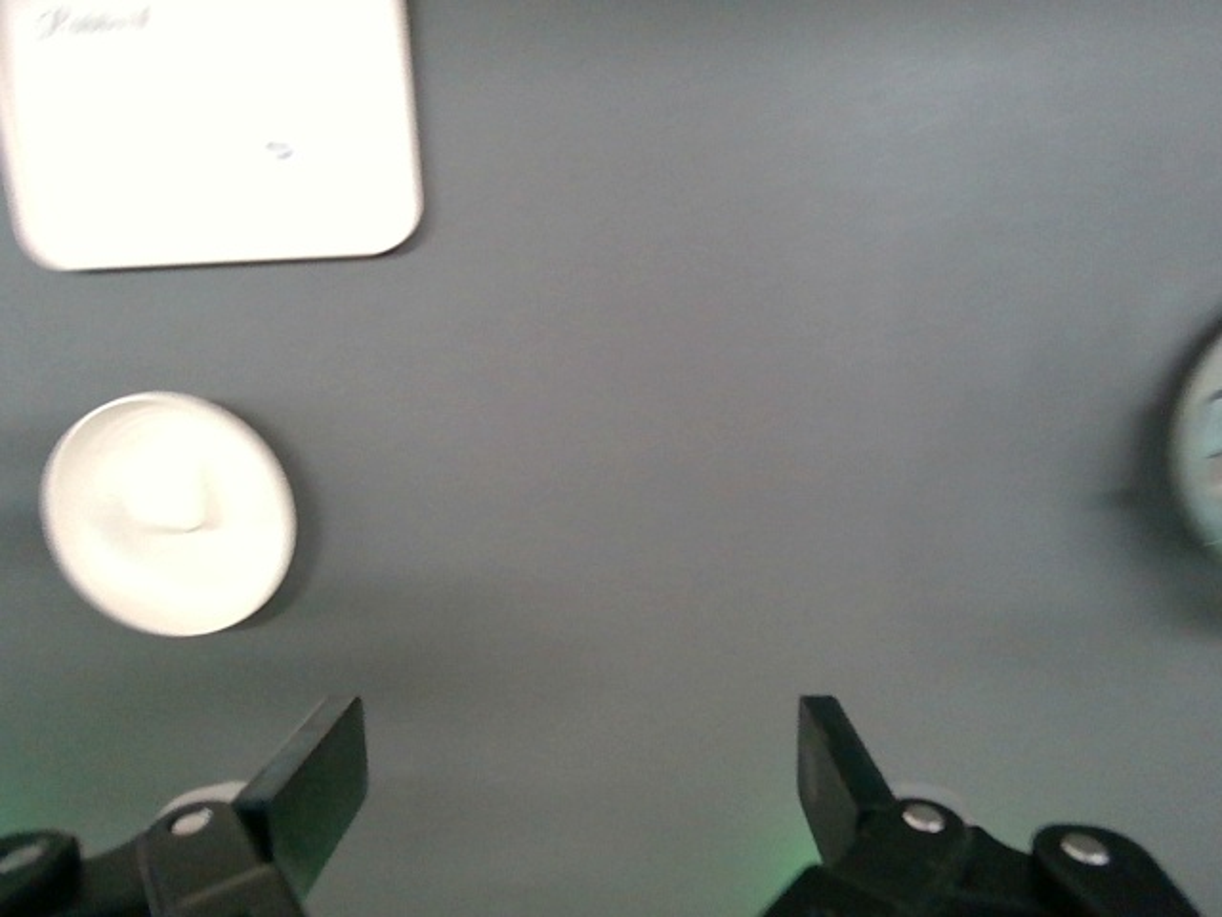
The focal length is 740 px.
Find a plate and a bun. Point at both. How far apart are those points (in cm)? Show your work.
Plate: pixel (247, 564), depth ~ 61.2 cm
Bun: pixel (168, 501), depth ~ 59.8 cm
Difference across the image ~ 7.8 cm
Depth difference = 61.2 - 59.8 = 1.4 cm
Straight-line distance = sqrt(difference across the image**2 + depth difference**2) = sqrt(7.8**2 + 1.4**2) = 7.9 cm
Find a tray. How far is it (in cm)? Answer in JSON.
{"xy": [212, 134], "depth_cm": 55.1}
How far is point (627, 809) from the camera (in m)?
0.652
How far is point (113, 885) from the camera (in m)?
0.101
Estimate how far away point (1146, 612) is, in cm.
60.3
